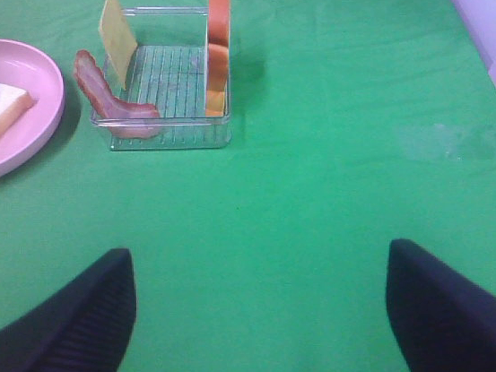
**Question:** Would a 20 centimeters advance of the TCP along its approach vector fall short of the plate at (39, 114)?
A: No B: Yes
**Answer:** B: Yes

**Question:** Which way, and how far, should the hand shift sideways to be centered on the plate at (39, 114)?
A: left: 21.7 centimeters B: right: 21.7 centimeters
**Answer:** A: left: 21.7 centimeters

